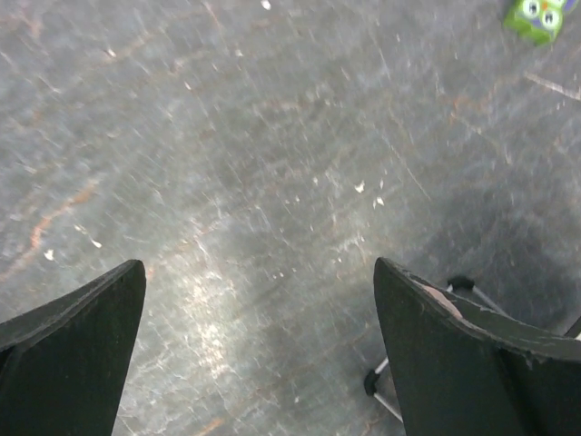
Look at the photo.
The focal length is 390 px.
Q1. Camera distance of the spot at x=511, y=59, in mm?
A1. Around 418 mm.

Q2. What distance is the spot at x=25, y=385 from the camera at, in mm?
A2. Around 70 mm.

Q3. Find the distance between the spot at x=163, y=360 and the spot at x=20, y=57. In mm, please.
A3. Around 325 mm.

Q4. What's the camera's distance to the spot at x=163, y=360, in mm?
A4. Around 386 mm.

